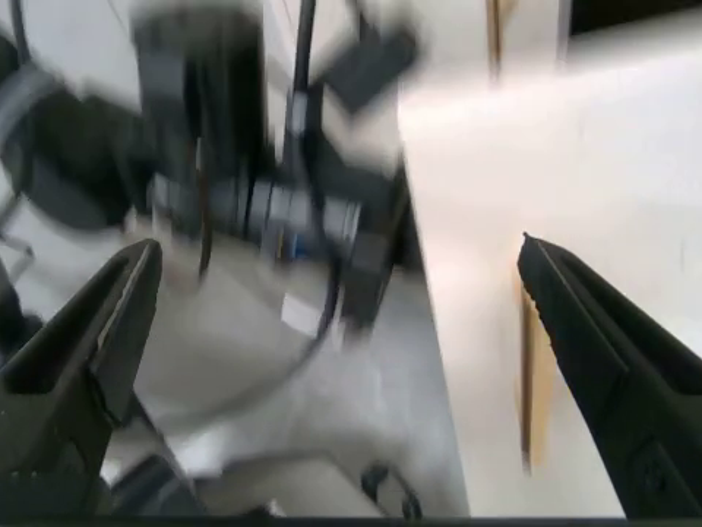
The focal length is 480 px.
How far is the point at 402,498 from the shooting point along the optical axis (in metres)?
0.819

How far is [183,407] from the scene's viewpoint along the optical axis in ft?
3.182

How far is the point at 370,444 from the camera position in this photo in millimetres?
894

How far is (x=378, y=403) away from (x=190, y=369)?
0.379 m

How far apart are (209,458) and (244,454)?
84 millimetres

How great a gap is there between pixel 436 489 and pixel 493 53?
67.8 centimetres

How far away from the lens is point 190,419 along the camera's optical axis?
1.004m

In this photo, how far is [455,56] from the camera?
0.500 m

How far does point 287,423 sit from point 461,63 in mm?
746

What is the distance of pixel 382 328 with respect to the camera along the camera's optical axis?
1038 mm

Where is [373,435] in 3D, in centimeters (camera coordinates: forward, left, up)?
(90.3, -4.1, -32.4)

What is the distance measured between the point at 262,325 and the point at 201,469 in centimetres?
32.3

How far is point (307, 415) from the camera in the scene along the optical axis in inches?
38.00

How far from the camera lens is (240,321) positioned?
0.940 m

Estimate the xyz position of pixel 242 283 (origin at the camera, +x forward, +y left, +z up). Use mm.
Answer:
(898, 210, -38)

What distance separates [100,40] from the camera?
627mm

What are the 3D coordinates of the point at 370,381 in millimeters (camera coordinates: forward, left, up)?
(976, -38, -239)
